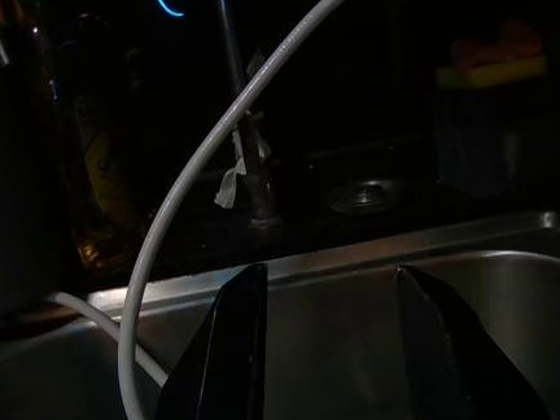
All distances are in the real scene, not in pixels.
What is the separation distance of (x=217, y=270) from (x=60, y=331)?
137 millimetres

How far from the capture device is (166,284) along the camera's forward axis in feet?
1.47

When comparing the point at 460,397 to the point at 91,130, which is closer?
the point at 460,397

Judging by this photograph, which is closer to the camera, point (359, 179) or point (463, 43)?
point (463, 43)

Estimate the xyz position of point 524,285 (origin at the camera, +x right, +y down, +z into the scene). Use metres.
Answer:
(0.197, 0.061, 0.425)

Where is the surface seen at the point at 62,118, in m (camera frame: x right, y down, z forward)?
(-0.177, -0.075, 0.433)

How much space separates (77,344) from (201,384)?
404 millimetres

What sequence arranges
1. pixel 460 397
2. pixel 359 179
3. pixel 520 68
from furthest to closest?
1. pixel 359 179
2. pixel 520 68
3. pixel 460 397

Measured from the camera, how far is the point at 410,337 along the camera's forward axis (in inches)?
3.87

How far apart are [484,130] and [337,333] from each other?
212mm

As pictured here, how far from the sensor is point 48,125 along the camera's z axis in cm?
43.3

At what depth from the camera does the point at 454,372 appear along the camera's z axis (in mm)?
76

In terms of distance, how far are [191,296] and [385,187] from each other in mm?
207

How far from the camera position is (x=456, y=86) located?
45.0 centimetres

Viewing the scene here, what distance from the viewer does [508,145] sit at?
0.45m

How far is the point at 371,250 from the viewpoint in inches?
17.34

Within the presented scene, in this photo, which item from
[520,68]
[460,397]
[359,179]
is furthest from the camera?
[359,179]

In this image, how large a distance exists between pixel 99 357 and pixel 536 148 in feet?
1.34

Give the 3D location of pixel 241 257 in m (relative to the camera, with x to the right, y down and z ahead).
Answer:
(-0.033, 0.040, 0.456)

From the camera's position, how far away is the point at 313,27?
0.35 metres

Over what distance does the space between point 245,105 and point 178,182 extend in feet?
0.23

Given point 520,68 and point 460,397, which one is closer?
point 460,397

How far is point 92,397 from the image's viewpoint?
0.44 meters
